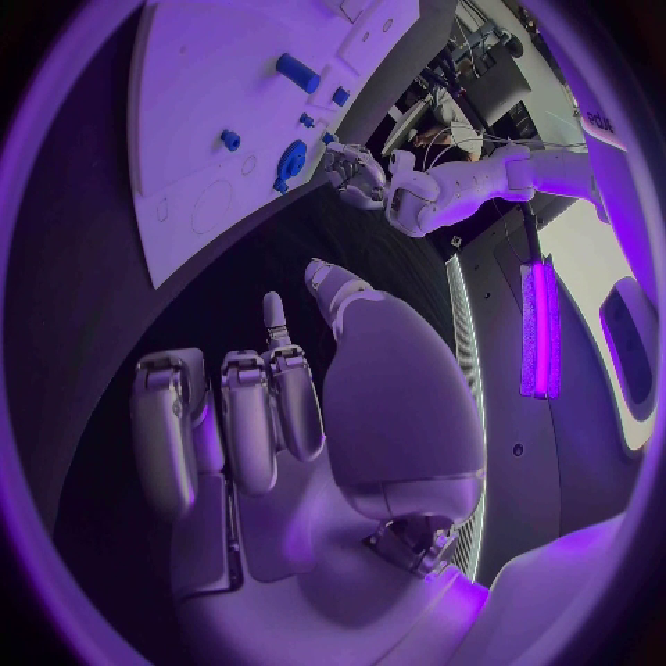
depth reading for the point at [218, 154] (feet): 0.4
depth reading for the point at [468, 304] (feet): 7.0
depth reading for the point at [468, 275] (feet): 7.6
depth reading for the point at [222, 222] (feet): 0.7
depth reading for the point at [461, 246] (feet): 8.5
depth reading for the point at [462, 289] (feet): 7.6
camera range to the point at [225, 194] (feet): 0.6
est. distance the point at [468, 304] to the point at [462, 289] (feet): 0.9
